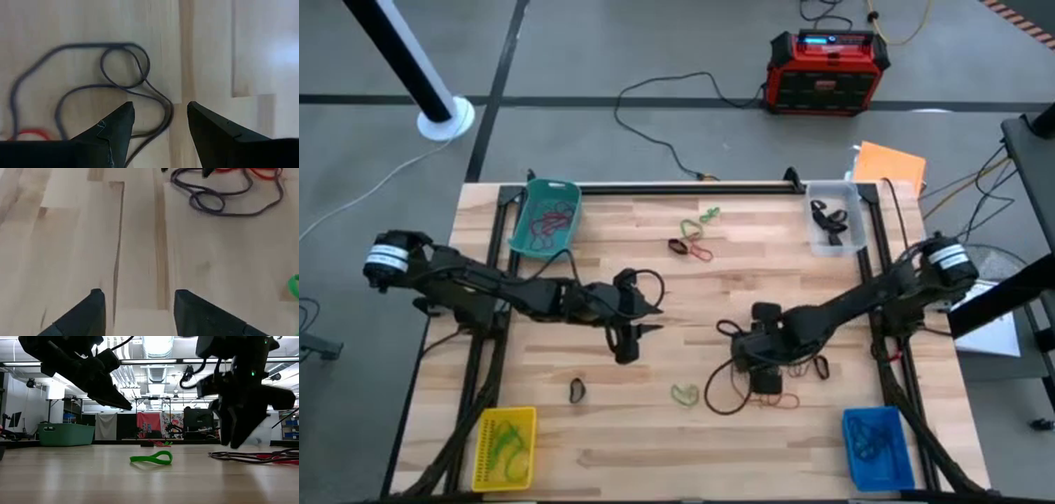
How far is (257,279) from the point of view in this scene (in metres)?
0.243

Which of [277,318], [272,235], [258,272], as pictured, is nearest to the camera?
[277,318]

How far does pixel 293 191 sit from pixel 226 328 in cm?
28.8

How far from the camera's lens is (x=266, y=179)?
325 millimetres

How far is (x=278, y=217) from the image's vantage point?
0.949ft

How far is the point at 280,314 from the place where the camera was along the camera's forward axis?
0.226 meters

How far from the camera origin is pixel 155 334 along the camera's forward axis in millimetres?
207

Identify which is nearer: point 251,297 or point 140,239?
point 251,297

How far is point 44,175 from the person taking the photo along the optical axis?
1.007 feet

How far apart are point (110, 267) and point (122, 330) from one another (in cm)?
5.8

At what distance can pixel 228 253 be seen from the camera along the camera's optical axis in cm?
25.8

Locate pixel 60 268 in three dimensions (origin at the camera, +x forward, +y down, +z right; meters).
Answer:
(0.235, 0.015, -0.079)

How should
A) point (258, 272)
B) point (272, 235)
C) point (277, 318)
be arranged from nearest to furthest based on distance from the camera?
point (277, 318)
point (258, 272)
point (272, 235)

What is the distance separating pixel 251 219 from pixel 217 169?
0.078m

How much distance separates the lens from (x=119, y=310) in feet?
0.708

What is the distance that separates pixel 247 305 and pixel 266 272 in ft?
0.129

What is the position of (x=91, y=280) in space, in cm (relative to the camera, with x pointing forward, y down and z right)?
(23.0, 2.4, -4.9)

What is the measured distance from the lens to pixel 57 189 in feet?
0.969

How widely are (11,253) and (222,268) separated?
0.624 ft

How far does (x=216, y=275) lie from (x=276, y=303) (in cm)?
5.0

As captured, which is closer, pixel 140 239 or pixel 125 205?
pixel 140 239

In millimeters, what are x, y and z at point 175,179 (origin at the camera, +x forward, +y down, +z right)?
(317, -82, 29)
